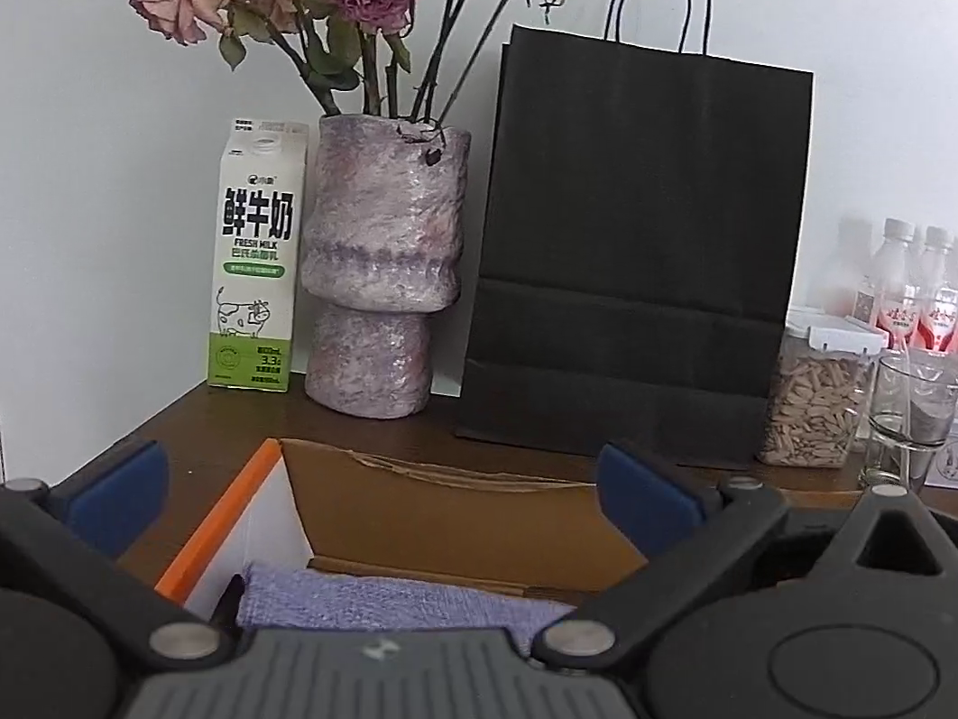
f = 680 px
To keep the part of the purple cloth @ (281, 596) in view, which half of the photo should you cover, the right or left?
right
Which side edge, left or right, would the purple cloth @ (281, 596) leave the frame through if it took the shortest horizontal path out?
left
